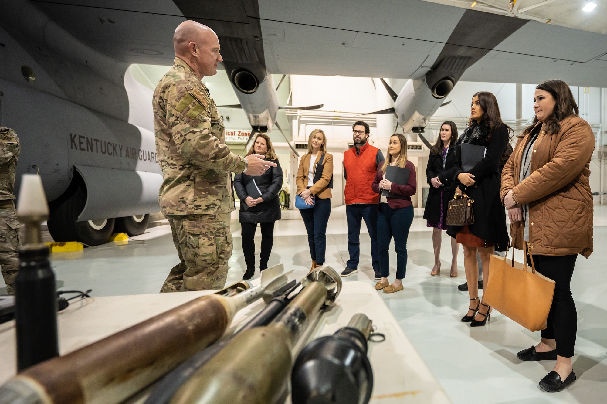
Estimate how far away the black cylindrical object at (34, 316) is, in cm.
38.5
